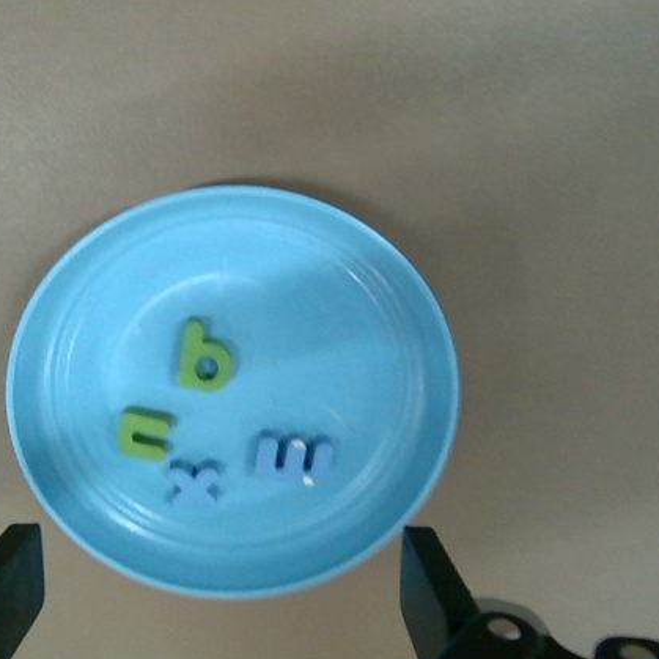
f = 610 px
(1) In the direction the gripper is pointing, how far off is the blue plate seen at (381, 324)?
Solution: 12.2 centimetres.
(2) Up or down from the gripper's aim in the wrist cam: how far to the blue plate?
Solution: Up: 5.5 centimetres.
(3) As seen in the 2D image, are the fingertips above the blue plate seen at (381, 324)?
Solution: No.
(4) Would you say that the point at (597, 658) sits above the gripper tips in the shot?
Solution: No.
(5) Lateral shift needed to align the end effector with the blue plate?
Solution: Right: 6.6 centimetres.
